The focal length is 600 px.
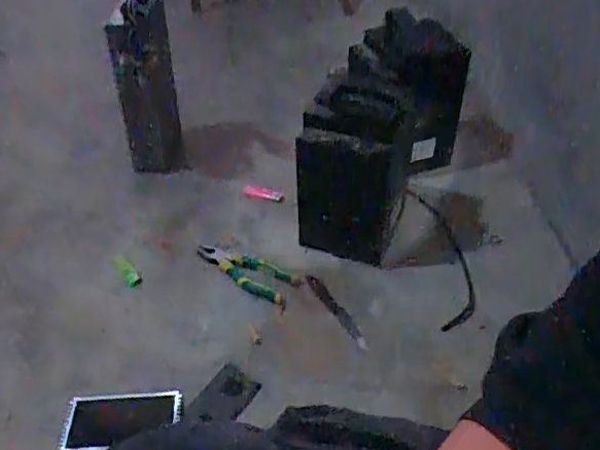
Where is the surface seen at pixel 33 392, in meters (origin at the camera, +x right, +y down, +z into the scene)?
(-0.416, 0.263, 0.939)

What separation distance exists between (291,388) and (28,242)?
49.8cm

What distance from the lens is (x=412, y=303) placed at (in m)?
0.97

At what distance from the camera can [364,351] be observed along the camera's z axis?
94.1 centimetres

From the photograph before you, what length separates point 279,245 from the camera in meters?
1.26

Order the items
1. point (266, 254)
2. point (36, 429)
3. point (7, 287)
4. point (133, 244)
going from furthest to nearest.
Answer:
point (266, 254) > point (133, 244) > point (7, 287) > point (36, 429)

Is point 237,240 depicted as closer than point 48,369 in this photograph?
No

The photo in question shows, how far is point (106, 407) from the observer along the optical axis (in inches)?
25.38

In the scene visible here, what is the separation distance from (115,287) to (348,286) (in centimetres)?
39.7

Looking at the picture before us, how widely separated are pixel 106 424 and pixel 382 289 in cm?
51.9

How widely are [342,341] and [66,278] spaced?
1.572 ft

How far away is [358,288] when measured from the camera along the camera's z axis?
3.311 ft

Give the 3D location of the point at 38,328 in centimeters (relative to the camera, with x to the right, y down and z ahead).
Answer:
(-44.4, 17.6, 102.0)

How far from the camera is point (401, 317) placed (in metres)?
0.98

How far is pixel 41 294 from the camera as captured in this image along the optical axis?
3.346ft

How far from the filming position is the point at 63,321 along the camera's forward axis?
3.381 ft

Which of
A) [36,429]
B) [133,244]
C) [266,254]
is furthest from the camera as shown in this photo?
[266,254]

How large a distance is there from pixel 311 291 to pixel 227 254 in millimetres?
203

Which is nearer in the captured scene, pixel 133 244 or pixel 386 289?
pixel 386 289

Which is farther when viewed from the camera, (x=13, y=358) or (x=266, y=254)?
(x=266, y=254)

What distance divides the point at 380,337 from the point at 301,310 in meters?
0.14

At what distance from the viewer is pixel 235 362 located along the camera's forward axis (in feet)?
3.06

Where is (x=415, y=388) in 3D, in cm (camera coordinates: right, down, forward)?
(17.5, 24.9, 91.6)
